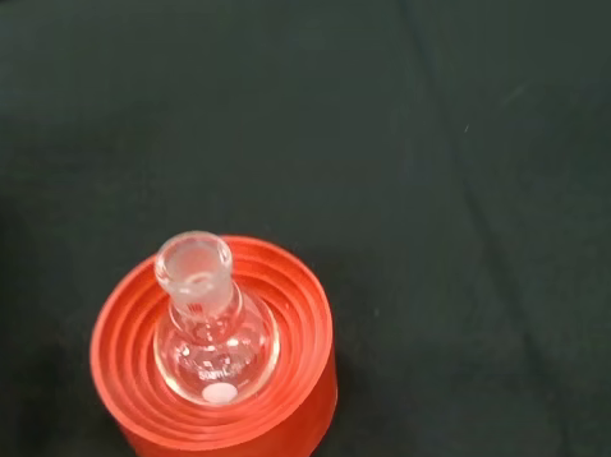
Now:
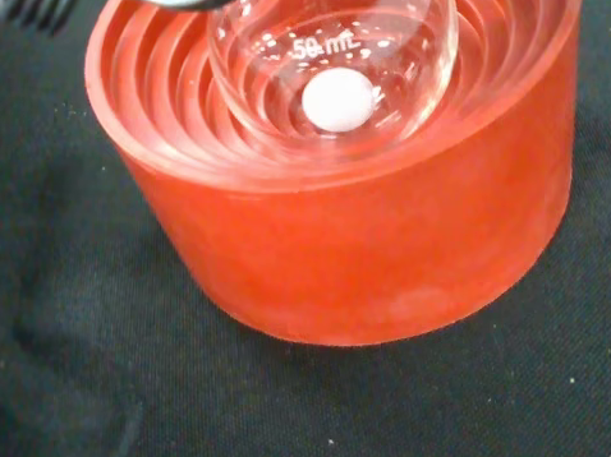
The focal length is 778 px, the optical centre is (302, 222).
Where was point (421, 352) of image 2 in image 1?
out of view
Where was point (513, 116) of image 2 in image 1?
[292, 418]
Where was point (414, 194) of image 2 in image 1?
[245, 448]
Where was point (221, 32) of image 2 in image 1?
[163, 338]
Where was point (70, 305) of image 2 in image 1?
[59, 454]
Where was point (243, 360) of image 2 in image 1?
out of view
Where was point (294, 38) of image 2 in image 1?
[199, 349]
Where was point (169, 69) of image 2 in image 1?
[133, 347]
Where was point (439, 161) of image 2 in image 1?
[256, 438]
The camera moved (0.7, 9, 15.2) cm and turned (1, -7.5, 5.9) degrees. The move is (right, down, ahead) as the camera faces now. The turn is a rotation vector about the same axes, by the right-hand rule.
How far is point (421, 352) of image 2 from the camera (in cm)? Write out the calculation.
In image 1: out of view, so can't triangulate
Depth ≈ 15.4 cm
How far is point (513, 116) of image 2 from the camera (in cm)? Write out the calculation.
In image 1: (292, 418)
Lens distortion: small
Corrected for the turn = (292, 418) rotated by (-1, 7.5, -5.9) degrees = (416, 429)
Parallax in y = 429 - 116 = 313 px
Pixels from centre = 429 - 222 = 207 px
Depth = (focal length × move down - pixels from centre × move ahead) / parallax = (778 × 9 - 207 × 15.2) / 313 = (7002 - 3146.4) / 313 = 3855.6 / 313 = 12.3 cm
